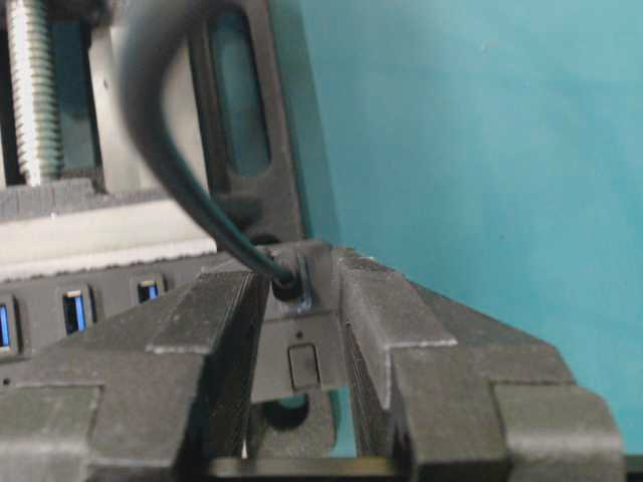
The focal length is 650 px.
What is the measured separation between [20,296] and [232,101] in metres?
0.111

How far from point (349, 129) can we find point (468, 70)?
0.181 ft

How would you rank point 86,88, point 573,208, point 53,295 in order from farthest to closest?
1. point 573,208
2. point 86,88
3. point 53,295

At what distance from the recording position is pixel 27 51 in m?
0.205

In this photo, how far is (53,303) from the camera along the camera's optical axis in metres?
0.184

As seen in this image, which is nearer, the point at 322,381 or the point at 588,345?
the point at 322,381

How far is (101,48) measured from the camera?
222mm

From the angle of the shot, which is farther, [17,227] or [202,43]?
[202,43]

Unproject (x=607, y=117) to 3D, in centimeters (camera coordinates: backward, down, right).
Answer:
(-26.6, -5.4, 11.8)

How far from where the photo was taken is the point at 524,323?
0.253 metres

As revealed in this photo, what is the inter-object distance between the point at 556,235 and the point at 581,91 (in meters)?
0.061

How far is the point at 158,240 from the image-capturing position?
0.190 metres

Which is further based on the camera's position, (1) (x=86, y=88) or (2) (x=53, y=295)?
(1) (x=86, y=88)

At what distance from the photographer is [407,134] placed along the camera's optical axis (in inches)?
10.17

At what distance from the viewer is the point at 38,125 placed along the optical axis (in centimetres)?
20.2

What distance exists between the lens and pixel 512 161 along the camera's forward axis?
0.261m

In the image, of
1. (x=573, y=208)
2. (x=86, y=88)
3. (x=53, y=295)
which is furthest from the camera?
(x=573, y=208)

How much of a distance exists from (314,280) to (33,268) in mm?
81

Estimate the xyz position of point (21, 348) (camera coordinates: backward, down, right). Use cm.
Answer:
(-18.1, 2.8, -8.2)

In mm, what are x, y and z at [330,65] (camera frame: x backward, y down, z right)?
(-259, -73, 5)

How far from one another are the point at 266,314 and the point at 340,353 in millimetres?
24

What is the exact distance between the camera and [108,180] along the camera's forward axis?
0.216 m

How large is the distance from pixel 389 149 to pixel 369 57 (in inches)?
1.50
